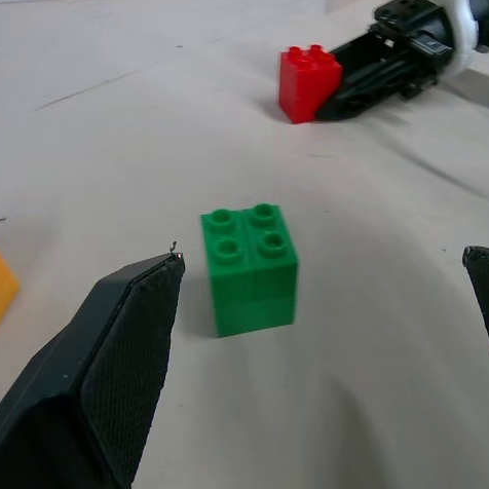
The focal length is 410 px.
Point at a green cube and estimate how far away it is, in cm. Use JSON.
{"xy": [249, 268], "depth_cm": 13.5}
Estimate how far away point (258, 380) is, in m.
0.145
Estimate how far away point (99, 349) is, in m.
0.062
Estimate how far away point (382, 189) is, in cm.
23.1
